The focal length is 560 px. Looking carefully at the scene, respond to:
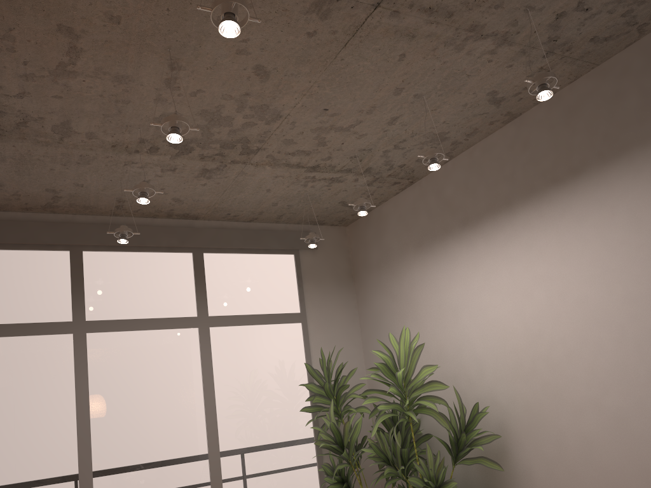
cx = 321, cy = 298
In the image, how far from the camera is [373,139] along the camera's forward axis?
3941 mm

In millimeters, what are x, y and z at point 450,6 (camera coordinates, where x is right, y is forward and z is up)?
(607, 2635, 1374)

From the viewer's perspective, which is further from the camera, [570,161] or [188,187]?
[188,187]

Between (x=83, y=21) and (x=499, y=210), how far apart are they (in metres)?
2.86

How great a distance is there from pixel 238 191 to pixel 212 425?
201 cm

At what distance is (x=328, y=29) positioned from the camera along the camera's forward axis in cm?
270

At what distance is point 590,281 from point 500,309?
0.76 m

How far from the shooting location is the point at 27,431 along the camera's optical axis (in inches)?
166

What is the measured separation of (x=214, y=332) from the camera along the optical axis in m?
5.03

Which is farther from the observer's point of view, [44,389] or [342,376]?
[342,376]

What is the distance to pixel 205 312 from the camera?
16.5 feet

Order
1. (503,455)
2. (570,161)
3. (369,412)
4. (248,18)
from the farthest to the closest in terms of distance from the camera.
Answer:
1. (369,412)
2. (503,455)
3. (570,161)
4. (248,18)

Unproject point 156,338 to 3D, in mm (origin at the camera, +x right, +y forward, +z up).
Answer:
(-1411, 4789, -341)

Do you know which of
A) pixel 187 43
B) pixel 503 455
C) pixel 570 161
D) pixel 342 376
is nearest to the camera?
pixel 187 43

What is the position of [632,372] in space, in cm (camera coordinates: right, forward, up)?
(176, 317, -42)

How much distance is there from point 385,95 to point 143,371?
2929mm

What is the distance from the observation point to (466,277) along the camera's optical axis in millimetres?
4350

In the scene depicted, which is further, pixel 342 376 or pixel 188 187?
pixel 342 376

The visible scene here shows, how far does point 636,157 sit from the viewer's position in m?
3.13

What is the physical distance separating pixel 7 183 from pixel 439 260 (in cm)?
330

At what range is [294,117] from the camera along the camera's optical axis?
11.5 ft

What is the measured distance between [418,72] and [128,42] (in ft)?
5.07

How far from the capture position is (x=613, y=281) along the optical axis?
3267 millimetres
